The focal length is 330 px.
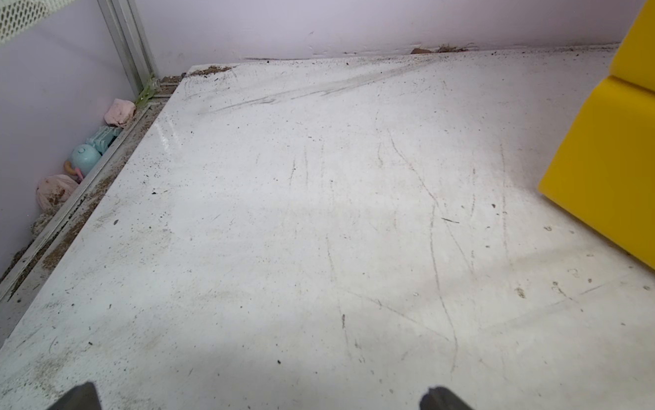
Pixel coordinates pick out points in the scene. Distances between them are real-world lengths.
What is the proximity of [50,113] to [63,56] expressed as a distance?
61mm

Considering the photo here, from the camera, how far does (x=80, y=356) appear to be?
0.167m

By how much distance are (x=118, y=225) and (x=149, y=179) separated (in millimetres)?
50

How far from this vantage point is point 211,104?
34.9cm

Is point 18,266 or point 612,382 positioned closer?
point 612,382

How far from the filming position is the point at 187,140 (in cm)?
30.6

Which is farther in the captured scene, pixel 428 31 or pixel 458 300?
pixel 428 31

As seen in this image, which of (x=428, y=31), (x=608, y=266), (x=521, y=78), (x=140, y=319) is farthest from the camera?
(x=428, y=31)

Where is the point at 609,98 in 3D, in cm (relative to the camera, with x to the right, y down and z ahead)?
(13.3, -4.8, 19.3)

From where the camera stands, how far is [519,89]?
34.3 centimetres

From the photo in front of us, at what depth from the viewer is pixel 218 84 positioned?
378 mm

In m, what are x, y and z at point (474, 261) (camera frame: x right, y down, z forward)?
(0.084, 0.031, 0.217)

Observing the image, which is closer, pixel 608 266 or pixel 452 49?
pixel 608 266

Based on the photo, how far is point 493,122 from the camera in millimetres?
311

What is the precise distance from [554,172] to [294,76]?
257 mm

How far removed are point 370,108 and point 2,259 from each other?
35.9cm

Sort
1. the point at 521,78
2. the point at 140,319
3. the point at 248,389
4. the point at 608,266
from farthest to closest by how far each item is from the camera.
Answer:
the point at 521,78
the point at 608,266
the point at 140,319
the point at 248,389

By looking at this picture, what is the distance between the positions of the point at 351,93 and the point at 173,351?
277 millimetres

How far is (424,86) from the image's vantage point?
1.168ft

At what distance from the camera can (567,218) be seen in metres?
0.240

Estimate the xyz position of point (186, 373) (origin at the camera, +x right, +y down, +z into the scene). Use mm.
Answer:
(-75, 84, 165)

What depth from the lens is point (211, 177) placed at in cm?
27.0

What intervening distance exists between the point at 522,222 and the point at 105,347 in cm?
26.4
